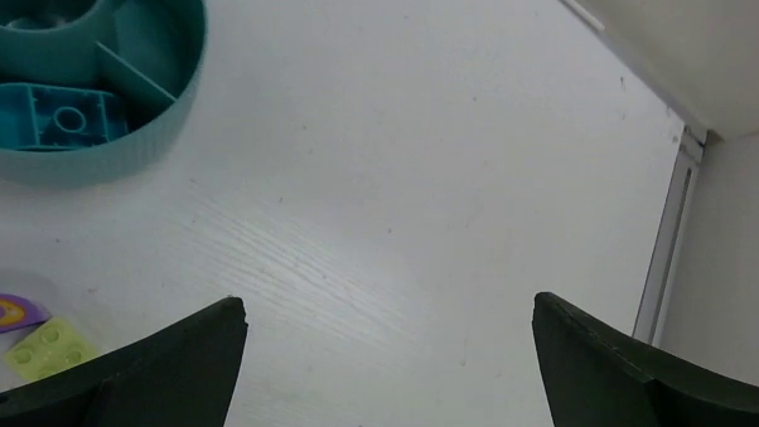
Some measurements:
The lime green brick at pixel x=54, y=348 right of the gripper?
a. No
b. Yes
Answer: a.
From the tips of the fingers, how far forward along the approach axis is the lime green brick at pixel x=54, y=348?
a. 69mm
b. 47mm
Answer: b.
